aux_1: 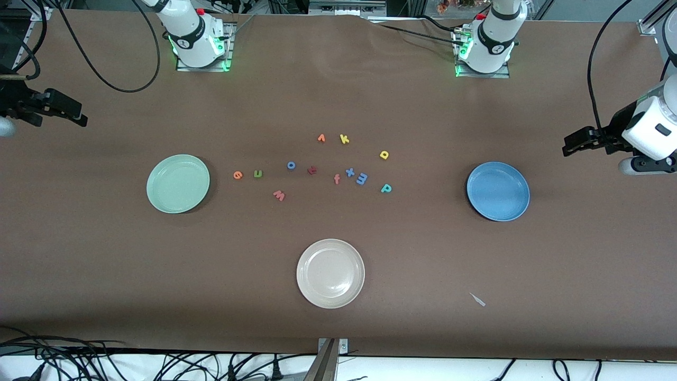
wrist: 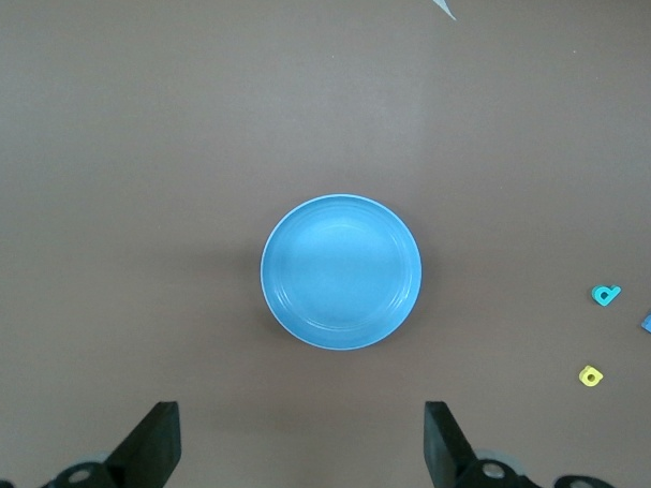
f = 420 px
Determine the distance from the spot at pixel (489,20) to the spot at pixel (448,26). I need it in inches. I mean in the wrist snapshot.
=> 1.9
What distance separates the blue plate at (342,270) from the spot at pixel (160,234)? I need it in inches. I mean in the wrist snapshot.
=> 9.2
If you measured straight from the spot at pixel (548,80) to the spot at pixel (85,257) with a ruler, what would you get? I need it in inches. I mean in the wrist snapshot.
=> 24.1
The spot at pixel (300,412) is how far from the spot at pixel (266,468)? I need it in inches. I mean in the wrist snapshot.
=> 4.0
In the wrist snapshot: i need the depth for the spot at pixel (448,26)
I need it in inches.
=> 19.1
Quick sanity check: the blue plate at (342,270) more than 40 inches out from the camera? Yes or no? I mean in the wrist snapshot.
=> no
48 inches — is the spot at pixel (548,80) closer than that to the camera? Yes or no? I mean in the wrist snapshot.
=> yes
